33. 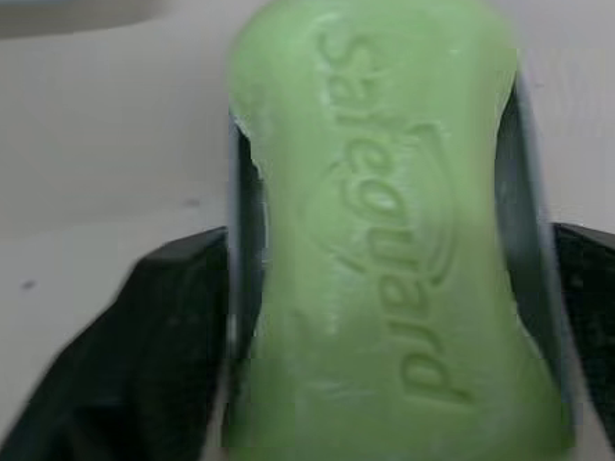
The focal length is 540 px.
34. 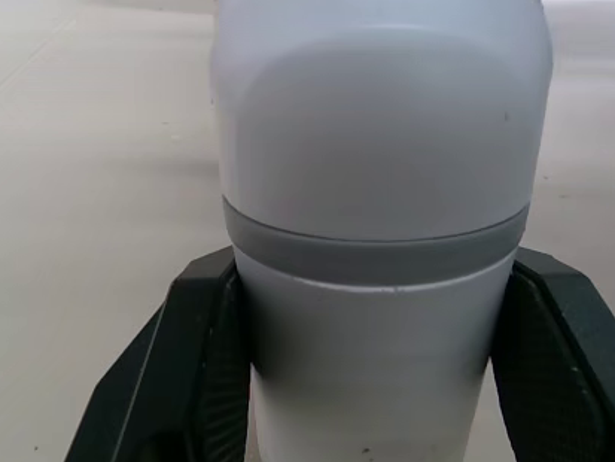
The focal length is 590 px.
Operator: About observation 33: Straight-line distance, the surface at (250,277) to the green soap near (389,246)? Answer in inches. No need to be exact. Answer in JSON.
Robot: {"result_in": 1}
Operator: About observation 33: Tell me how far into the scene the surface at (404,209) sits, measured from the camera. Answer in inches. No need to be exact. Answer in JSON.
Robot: {"result_in": 3}
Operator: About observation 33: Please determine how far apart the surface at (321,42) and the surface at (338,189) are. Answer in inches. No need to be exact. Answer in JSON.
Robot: {"result_in": 1}
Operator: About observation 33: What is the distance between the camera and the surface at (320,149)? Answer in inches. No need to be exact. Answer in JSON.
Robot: {"result_in": 3}
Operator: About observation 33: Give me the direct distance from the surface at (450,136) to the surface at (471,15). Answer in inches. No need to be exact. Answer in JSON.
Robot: {"result_in": 1}
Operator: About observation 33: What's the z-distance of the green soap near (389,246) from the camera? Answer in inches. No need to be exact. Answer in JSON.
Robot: {"result_in": 3}
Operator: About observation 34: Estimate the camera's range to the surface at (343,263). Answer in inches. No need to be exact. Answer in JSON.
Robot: {"result_in": 3}
